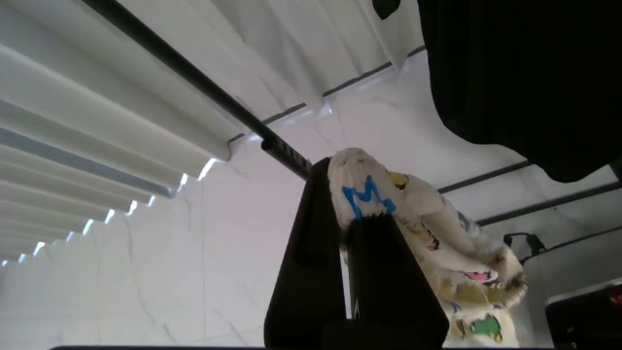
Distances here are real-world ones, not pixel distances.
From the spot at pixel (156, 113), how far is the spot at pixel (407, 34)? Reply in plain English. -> Around 1.08 m.
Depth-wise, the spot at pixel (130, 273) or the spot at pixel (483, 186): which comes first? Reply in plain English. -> Should be the spot at pixel (483, 186).
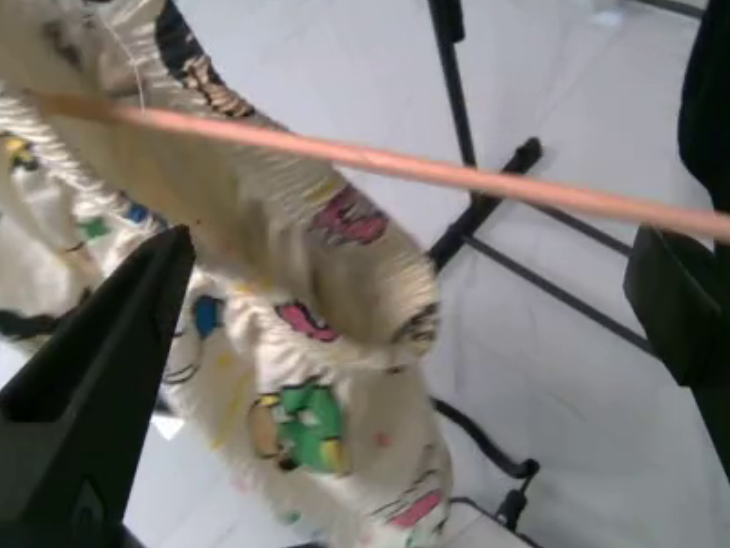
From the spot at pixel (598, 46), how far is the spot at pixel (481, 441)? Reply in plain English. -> Around 0.95 m.
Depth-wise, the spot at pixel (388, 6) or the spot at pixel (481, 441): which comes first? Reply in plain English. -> Should be the spot at pixel (481, 441).
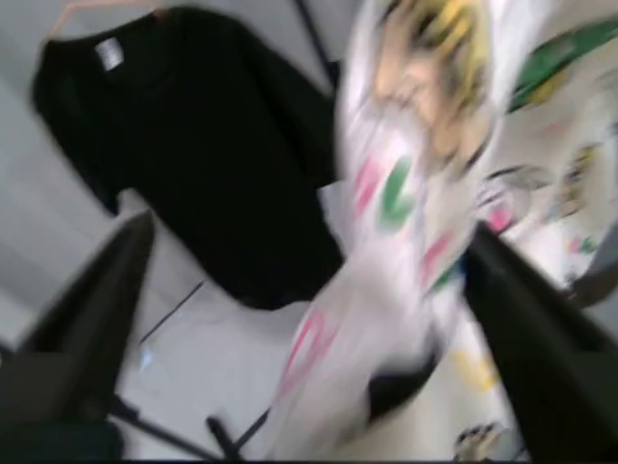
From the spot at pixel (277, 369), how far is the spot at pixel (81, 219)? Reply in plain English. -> Around 0.75 m.
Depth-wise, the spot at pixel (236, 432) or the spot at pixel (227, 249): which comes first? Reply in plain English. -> Should be the spot at pixel (227, 249).
